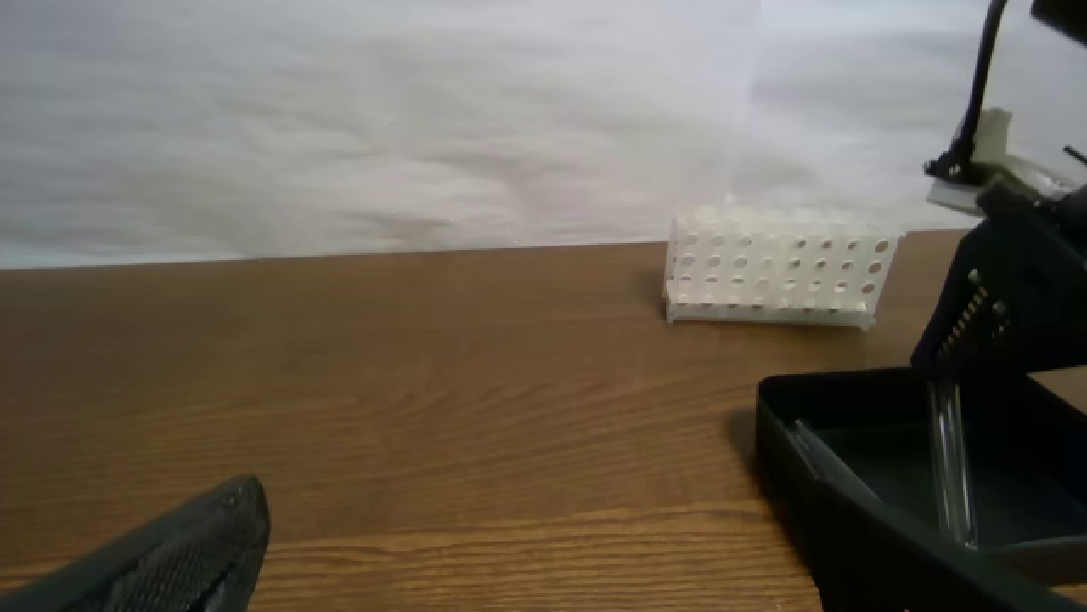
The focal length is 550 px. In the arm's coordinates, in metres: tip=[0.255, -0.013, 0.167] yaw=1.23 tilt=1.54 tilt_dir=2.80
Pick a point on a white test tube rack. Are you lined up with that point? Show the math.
White test tube rack: at (782, 269)
Where the gripper would land if lowered straight down: below the picture
Gap right in the picture ≈ 0.205 m
Gap up in the picture ≈ 0.375 m
Picture right, in the arm's axes = (cos(yaw), sin(yaw)) = (cos(1.23), sin(1.23)) = (0.334, 0.942)
Picture up, in the arm's axes = (-sin(yaw), cos(yaw)) = (-0.942, 0.334)
Move = gap right * picture right + gap up * picture up = 0.205 * (0.334, 0.942) + 0.375 * (-0.942, 0.334) = (-0.285, 0.318) m
New position = tip + move = (0.255, -0.013) + (-0.285, 0.318) = (-0.030, 0.305) m
Distance to move = sqrt((-0.285)^2 + 0.318^2) = 0.427 m
Lined up (within 0.02 m)? 0.427 >= 0.02, so no
